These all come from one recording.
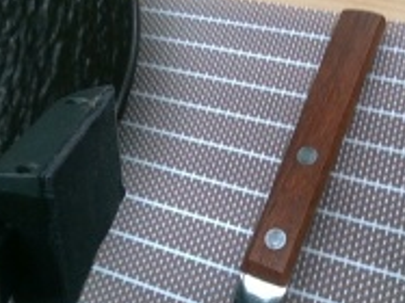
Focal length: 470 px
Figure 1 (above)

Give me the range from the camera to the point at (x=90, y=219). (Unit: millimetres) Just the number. 88
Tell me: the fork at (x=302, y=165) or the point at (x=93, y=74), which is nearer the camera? fork at (x=302, y=165)
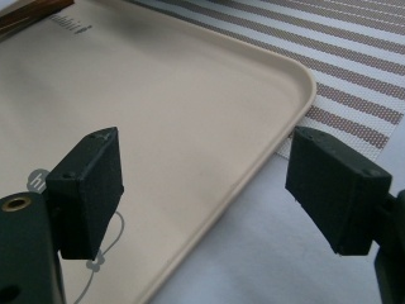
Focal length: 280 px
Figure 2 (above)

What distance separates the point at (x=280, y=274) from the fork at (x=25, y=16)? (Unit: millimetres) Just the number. 376
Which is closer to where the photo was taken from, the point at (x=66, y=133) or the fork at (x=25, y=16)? point at (x=66, y=133)
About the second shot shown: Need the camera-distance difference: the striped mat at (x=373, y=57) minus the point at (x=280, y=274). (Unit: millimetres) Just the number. 78
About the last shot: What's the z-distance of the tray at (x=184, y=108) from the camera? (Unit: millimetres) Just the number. 206
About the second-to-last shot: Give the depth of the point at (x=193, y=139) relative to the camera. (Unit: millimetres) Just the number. 166
